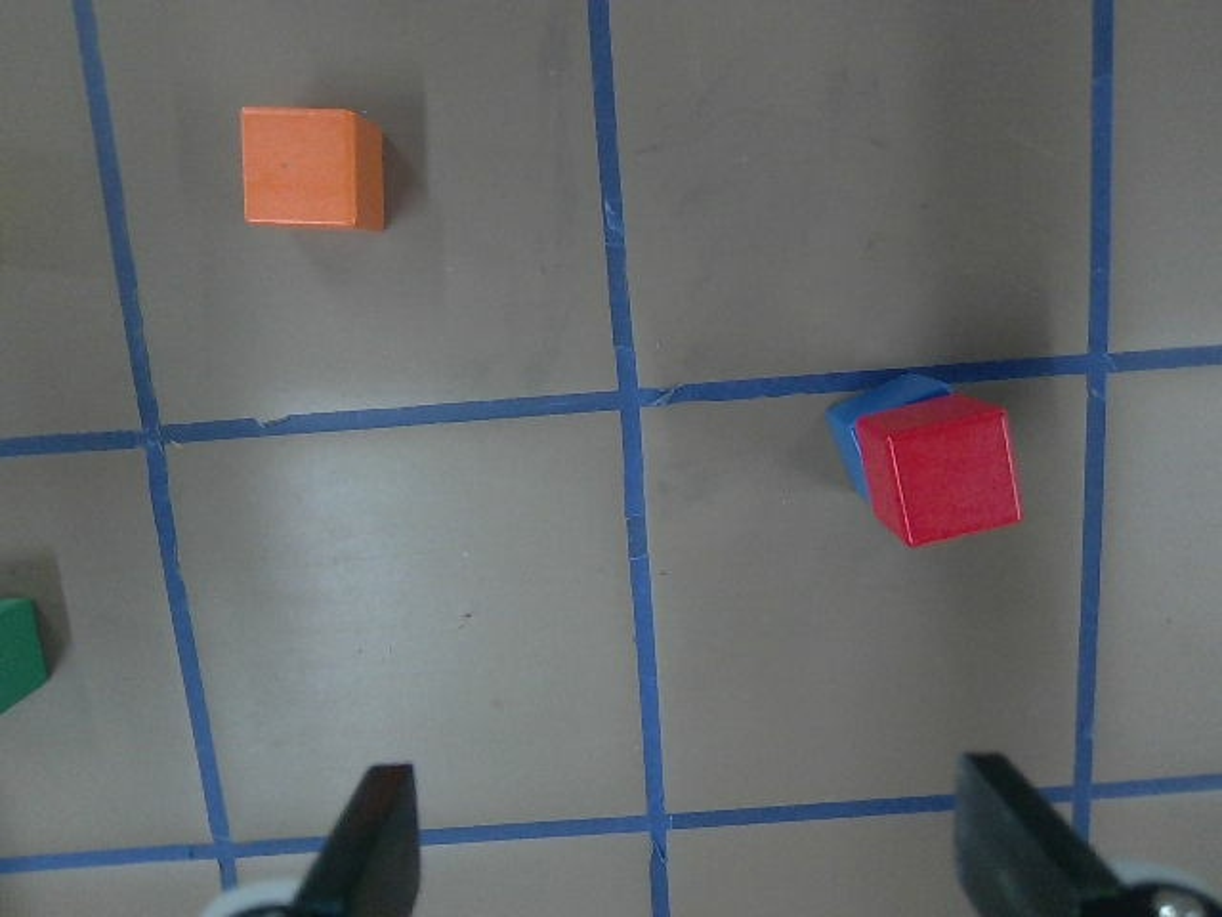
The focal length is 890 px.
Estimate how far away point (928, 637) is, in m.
0.473
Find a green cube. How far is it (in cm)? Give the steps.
Position in the image: (23, 667)
Endpoints: (23, 598), (23, 696)
Apparent size = 696 - 598 = 98 px
Real size ≈ 5.0 cm
Depth = focal length * real size / apparent size = 890 * 5.0 / 98 = 45.4 cm
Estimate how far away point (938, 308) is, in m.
0.440
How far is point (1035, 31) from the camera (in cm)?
41.5
